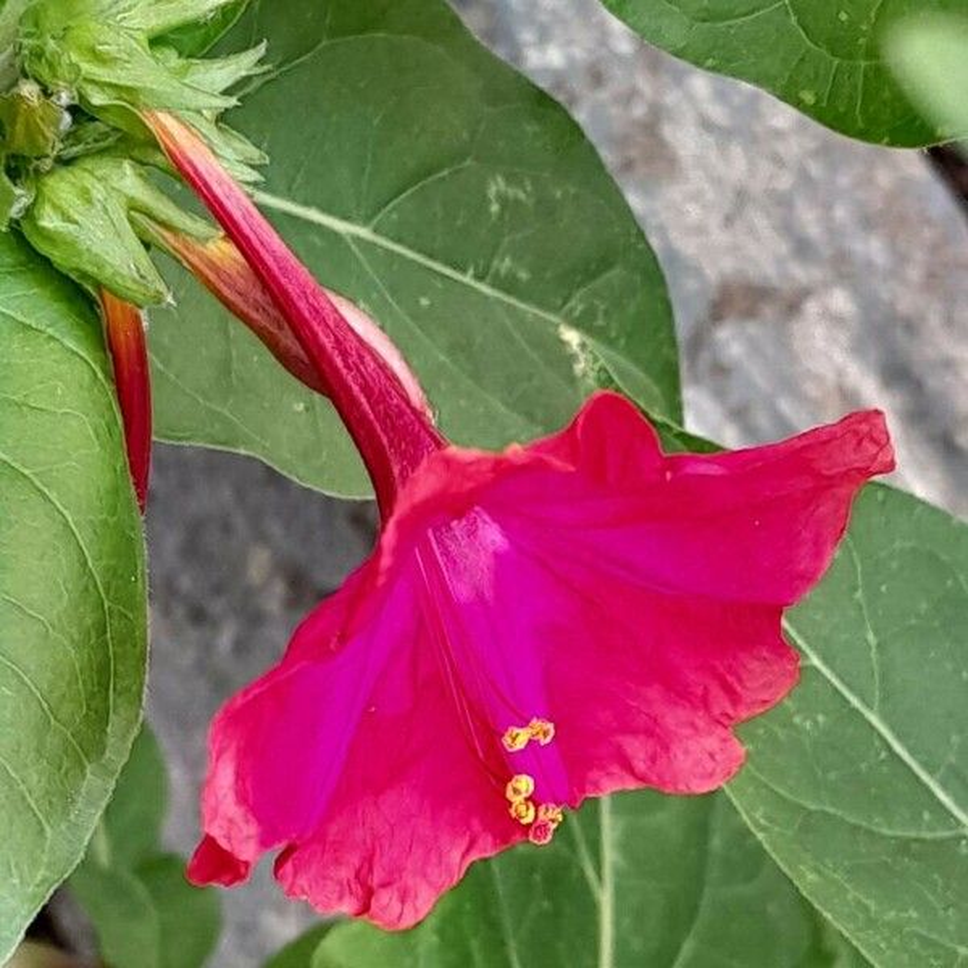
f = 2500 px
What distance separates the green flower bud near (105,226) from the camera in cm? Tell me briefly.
Roughly 9.5 cm from the viewpoint.
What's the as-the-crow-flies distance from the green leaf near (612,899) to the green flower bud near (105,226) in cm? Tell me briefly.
About 5.8 cm.
